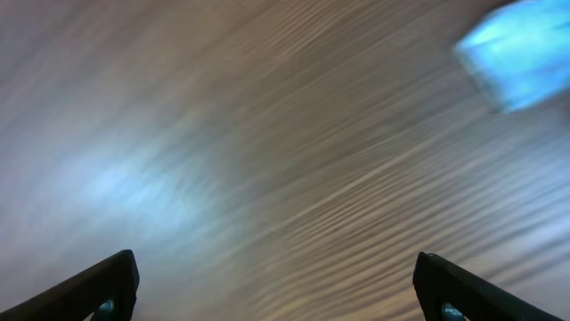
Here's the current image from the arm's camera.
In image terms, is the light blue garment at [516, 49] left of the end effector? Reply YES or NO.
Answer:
NO
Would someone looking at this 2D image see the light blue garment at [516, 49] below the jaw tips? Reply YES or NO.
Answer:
NO.
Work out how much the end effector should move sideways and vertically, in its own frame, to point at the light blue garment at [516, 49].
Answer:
It's 179 mm to the right and 57 mm up in the gripper's frame.
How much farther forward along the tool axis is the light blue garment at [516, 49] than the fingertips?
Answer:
Around 165 mm to go.
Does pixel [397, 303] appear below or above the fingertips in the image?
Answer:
In the image, pixel [397, 303] is below the fingertips.
